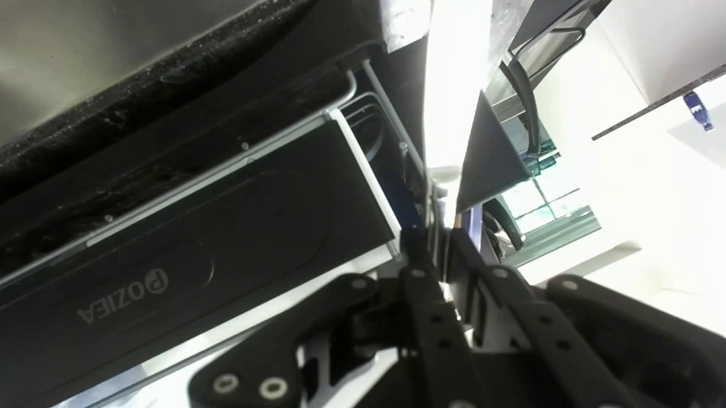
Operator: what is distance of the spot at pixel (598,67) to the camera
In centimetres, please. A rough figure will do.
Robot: around 389 centimetres
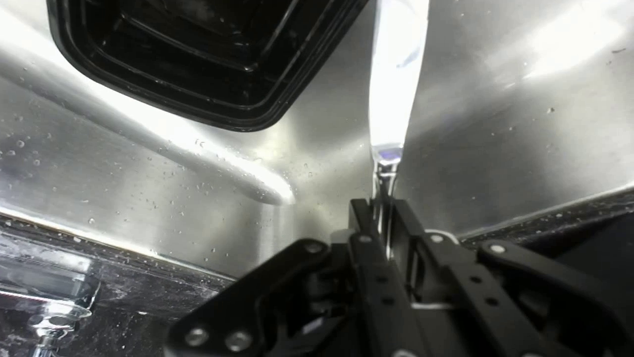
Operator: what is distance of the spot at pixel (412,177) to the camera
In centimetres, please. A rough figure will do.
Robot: around 32 centimetres
